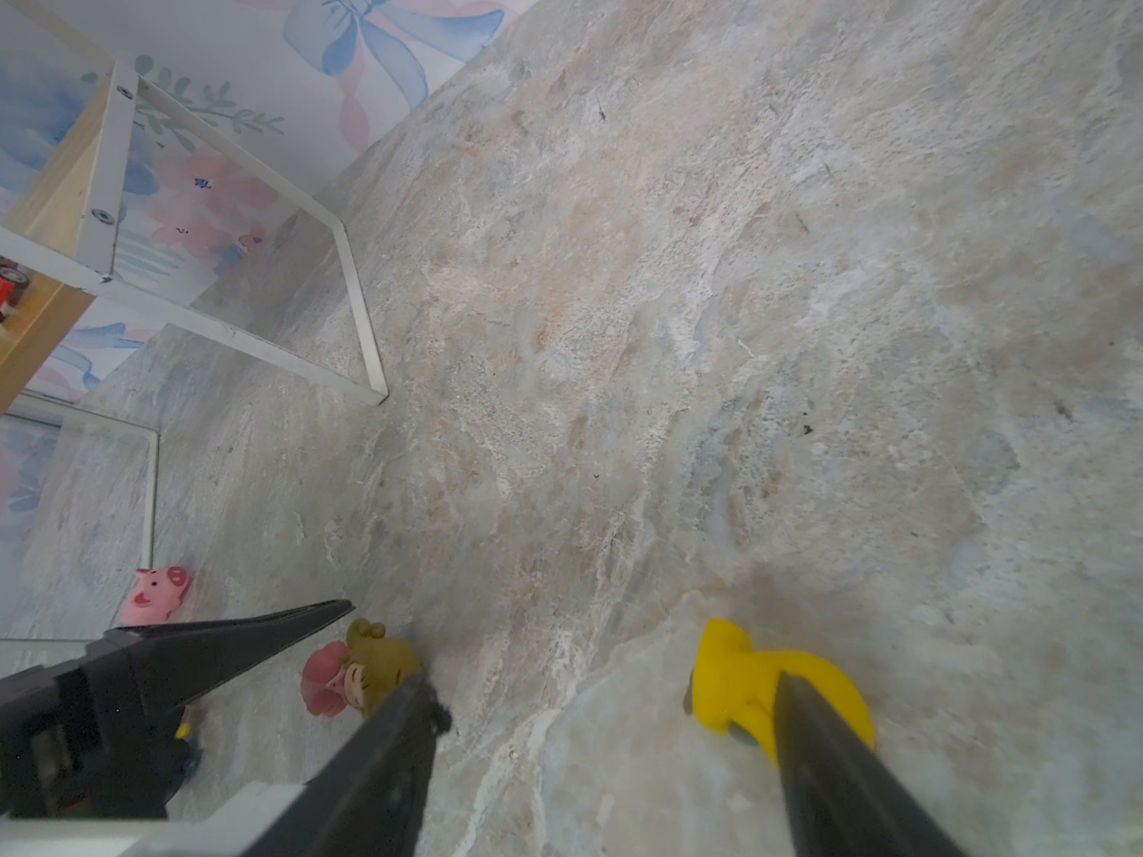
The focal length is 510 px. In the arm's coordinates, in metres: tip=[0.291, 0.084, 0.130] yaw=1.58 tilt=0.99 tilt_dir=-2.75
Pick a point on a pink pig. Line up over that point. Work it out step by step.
Pink pig: pixel (155, 599)
Spot straight below the gripper: (725, 683)
Error right in the picture ≈ -0.432 m
Error up in the picture ≈ 0.047 m
Picture right, in the arm's axes = (cos(yaw), sin(yaw)) = (cos(1.58), sin(1.58)) = (-0.009, 1.000)
Picture up, in the arm's axes = (-sin(yaw), cos(yaw)) = (-1.000, -0.009)
Move = error right · picture right + error up · picture up = -0.432 · (-0.009, 1.000) + 0.047 · (-1.000, -0.009) = (-0.043, -0.432) m
New position = tip + move = (0.291, 0.084) + (-0.043, -0.432) = (0.248, -0.348) m
Length of the move = √((-0.043)² + (-0.432)²) = 0.434 m
Lined up before the move (within 0.02 m)? 0.434 ≥ 0.02, so no
